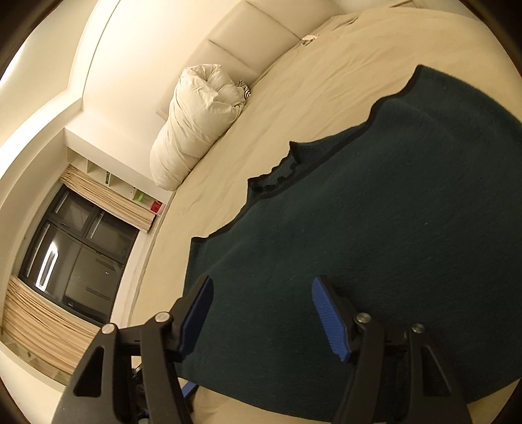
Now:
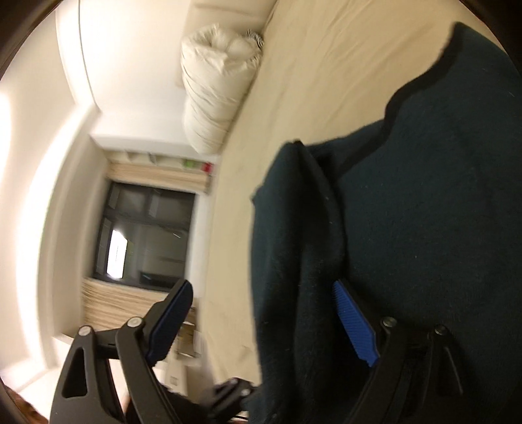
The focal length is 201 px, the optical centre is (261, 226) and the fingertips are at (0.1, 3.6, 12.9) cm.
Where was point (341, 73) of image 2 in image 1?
[333, 104]
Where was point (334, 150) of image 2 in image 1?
[325, 145]
